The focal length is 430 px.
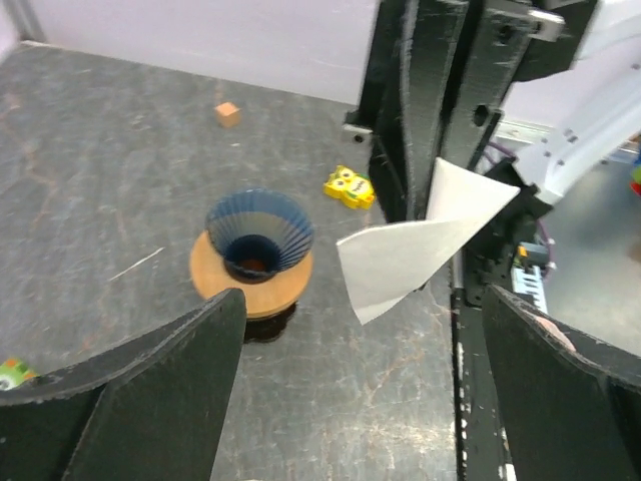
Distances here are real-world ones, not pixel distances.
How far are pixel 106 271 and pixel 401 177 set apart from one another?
0.43m

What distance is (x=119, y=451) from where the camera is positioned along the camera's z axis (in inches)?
3.04

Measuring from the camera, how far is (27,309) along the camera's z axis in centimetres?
49.7

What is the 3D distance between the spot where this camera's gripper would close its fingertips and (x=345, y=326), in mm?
379

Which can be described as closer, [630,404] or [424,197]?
[630,404]

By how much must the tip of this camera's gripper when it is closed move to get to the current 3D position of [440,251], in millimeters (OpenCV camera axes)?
(25, -16, -10)

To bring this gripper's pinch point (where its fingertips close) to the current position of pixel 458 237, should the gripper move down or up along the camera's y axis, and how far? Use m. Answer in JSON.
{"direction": "up", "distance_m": 0.020}

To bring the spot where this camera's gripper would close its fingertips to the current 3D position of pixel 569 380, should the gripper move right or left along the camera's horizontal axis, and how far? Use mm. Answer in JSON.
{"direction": "right", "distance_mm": 34}

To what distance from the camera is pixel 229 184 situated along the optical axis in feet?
2.04

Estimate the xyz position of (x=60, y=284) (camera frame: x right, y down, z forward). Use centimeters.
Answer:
(-28.9, 4.9, 51.7)

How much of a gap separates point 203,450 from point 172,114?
0.66 meters

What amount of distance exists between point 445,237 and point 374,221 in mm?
479

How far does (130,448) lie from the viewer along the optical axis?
81 mm

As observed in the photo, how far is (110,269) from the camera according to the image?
0.53 meters

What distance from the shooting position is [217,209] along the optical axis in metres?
0.40

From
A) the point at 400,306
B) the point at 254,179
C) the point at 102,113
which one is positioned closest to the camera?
the point at 400,306

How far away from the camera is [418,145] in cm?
18.3

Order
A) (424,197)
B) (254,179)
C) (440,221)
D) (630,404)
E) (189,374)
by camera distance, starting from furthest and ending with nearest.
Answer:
(254,179) > (424,197) > (440,221) > (189,374) > (630,404)

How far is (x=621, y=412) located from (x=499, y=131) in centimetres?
78.3

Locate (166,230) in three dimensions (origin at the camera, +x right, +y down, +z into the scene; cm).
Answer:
(-19.2, -1.2, 57.1)

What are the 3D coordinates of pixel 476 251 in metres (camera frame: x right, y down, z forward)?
(0.214, 0.014, 0.577)

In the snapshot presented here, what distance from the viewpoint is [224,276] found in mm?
434

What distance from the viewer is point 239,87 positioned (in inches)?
29.29

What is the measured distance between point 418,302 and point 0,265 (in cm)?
48.5

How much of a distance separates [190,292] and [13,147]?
12.98 inches

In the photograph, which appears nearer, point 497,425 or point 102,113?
point 497,425

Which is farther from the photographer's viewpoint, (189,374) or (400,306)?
(400,306)
